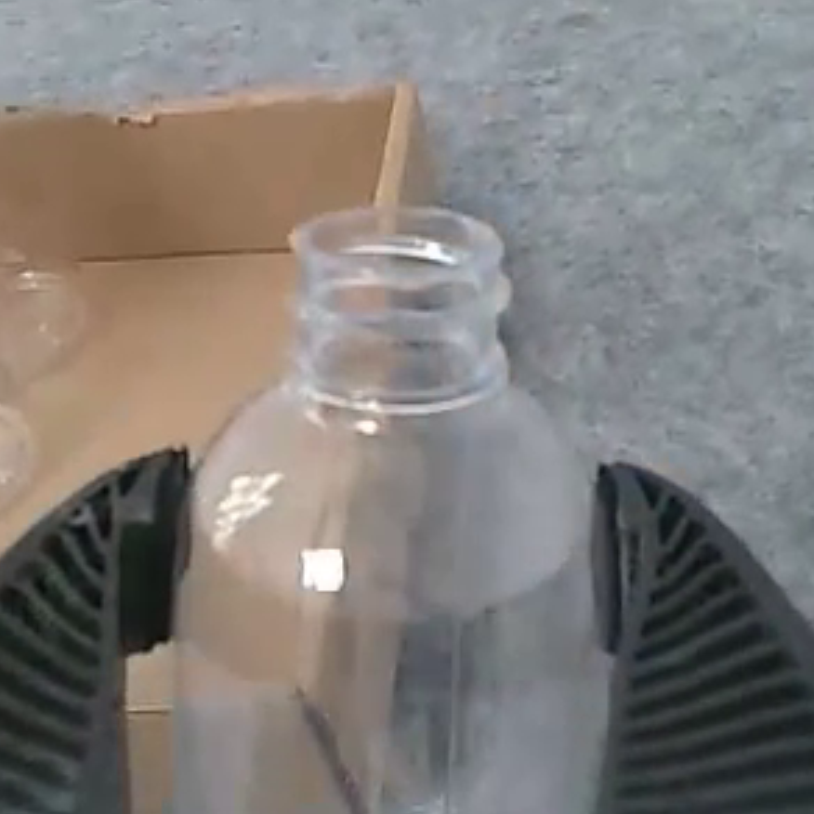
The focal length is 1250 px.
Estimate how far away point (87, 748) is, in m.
0.088
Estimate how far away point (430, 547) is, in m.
0.115
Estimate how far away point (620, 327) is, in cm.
30.6
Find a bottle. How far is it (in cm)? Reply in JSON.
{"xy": [394, 664], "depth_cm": 11.4}
